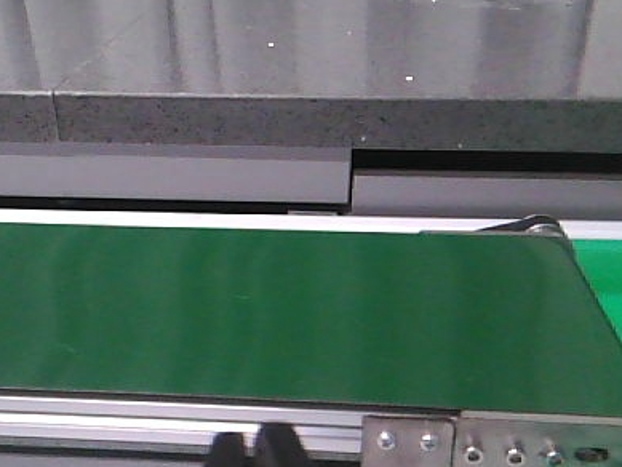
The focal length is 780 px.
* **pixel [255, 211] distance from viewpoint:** 61.3 centimeters.
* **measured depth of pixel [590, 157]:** 58.4 centimeters.
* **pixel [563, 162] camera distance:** 59.0 centimeters.
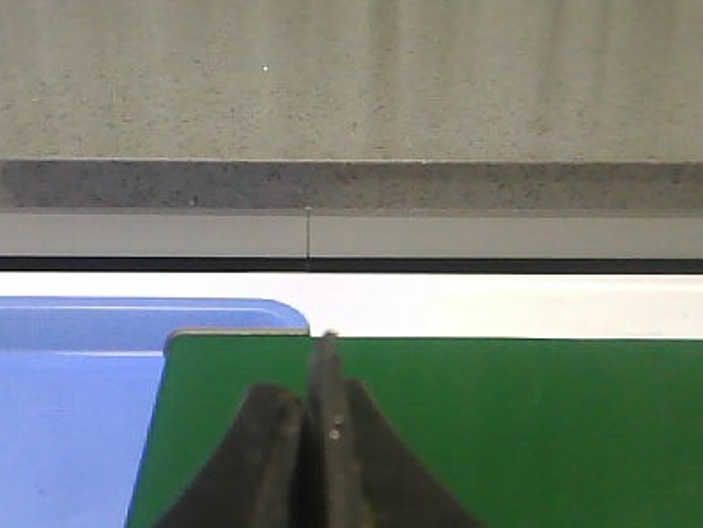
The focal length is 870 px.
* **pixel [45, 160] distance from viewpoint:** 58.3 centimeters.
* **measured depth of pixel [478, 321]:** 60.5 centimeters.
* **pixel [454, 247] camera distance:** 64.3 centimeters.
